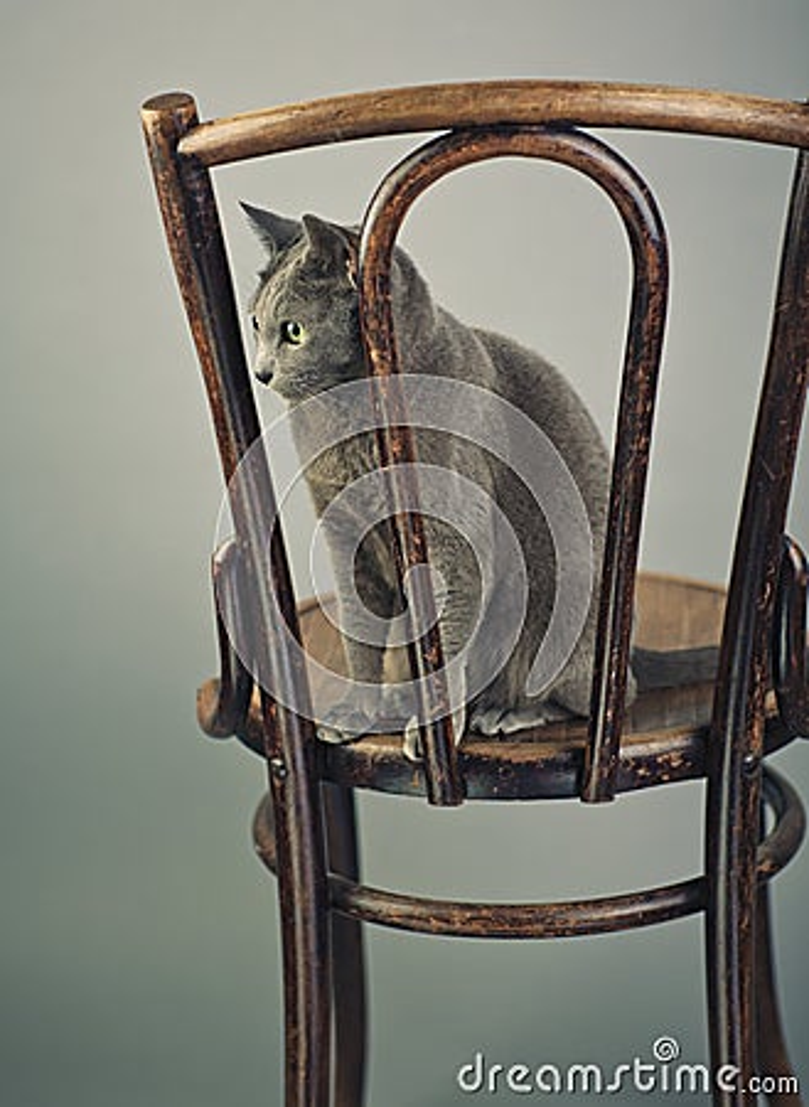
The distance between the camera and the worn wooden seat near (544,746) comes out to 7 ft.
